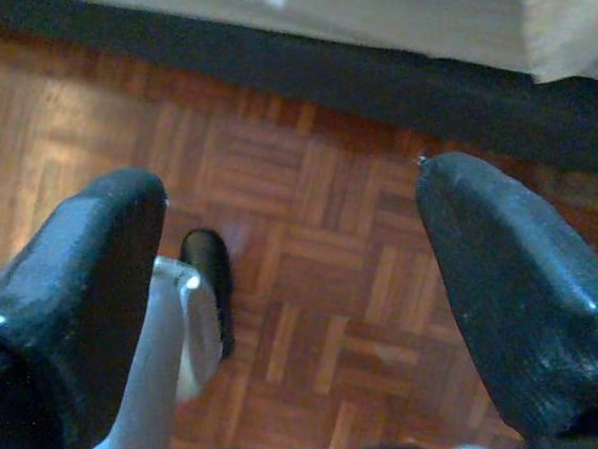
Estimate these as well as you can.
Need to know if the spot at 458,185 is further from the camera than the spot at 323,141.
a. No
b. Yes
a.
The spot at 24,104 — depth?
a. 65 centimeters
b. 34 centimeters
a.
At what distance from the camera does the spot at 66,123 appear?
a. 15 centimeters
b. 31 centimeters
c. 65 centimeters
c.
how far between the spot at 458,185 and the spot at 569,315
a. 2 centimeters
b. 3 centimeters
b.
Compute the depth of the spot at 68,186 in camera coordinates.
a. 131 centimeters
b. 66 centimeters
b.
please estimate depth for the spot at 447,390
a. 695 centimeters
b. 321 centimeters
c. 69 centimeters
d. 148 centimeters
c.
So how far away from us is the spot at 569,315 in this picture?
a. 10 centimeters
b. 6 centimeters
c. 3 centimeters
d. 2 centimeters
b.
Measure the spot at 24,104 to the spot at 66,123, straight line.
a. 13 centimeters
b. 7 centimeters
b.
